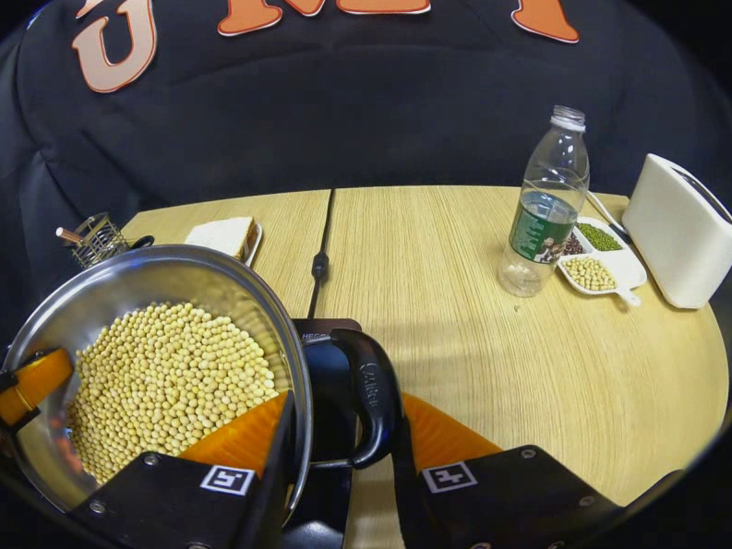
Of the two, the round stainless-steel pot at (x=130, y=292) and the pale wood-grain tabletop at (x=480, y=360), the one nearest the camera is the round stainless-steel pot.
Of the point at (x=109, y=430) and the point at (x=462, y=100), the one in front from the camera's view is the point at (x=109, y=430).
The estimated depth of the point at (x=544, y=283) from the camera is 32.7 cm.
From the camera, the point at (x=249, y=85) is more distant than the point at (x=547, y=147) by 19.6 cm.
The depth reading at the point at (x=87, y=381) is 15.0 cm.
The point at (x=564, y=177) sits 21.9 cm from the camera.
